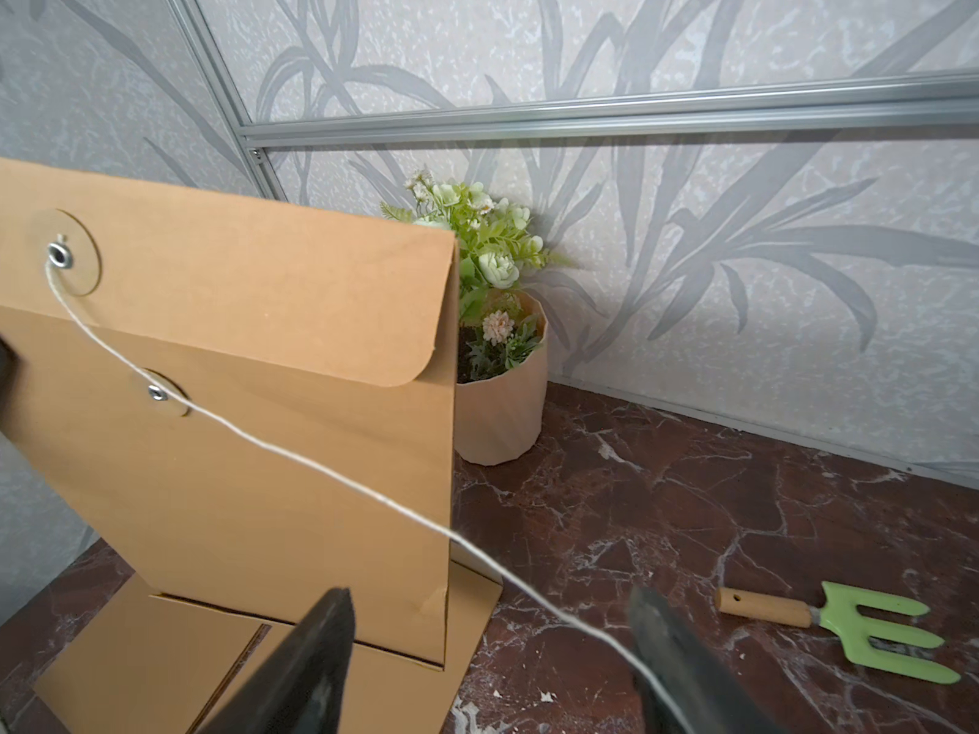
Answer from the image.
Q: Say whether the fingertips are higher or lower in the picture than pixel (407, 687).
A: higher
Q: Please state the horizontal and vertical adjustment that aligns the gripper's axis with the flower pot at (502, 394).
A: right: 1.4 centimeters, then down: 16.1 centimeters
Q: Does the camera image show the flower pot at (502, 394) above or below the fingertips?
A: above
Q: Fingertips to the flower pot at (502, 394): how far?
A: ~40.5 centimeters
